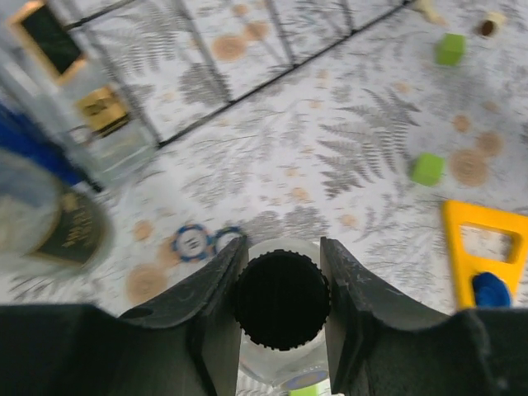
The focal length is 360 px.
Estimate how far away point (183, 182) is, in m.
0.38
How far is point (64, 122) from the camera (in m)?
0.30
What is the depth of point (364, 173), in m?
0.39
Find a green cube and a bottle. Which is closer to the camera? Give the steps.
Green cube: pixel (427, 169), depth ≈ 37.1 cm
Bottle: pixel (26, 227), depth ≈ 23.3 cm
Depths: 23.3 < 37.1
Closer to the camera: bottle
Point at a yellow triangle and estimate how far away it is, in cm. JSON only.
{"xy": [464, 214], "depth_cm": 36.8}
